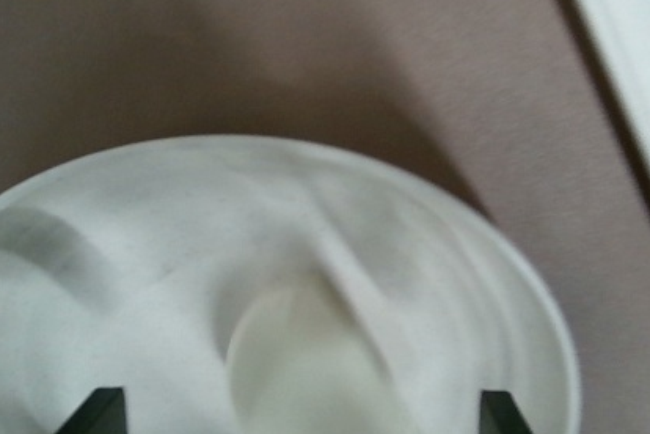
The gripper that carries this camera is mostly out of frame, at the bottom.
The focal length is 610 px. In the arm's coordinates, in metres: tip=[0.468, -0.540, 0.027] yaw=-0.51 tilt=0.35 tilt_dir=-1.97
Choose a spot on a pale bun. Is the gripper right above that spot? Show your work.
Pale bun: at (313, 397)
Spot straight below the gripper: (302, 412)
Offset right in the picture ~ 0.003 m
Offset up in the picture ~ 0.002 m
Picture right, in the arm's axes = (cos(yaw), sin(yaw)) = (cos(-0.51), sin(-0.51)) = (0.873, -0.488)
Picture up, in the arm's axes = (-sin(yaw), cos(yaw)) = (0.488, 0.873)
Move = offset right * picture right + offset up * picture up = 0.003 * (0.873, -0.488) + 0.002 * (0.488, 0.873) = (0.004, 0.000) m
Target = tip + move = (0.468, -0.540) + (0.004, 0.000) = (0.472, -0.540) m
Distance to move = sqrt(0.004**2 + 0.000**2) = 0.004 m
Lined up (within 0.02 m)? 0.004 < 0.02, so yes
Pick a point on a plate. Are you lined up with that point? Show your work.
Plate: at (24, 286)
Spot straight below the gripper: (302, 412)
Offset right in the picture ~ -0.078 m
Offset up in the picture ~ 0.032 m
Picture right, in the arm's axes = (cos(yaw), sin(yaw)) = (cos(-0.51), sin(-0.51)) = (0.873, -0.488)
Picture up, in the arm's axes = (-sin(yaw), cos(yaw)) = (0.488, 0.873)
Move = offset right * picture right + offset up * picture up = -0.078 * (0.873, -0.488) + 0.032 * (0.488, 0.873) = (-0.052, 0.066) m
Target = tip + move = (0.468, -0.540) + (-0.052, 0.066) = (0.416, -0.474) m
Distance to move = sqrt((-0.052)**2 + 0.066**2) = 0.084 m
Lined up (within 0.02 m)? 0.084 >= 0.02, so no
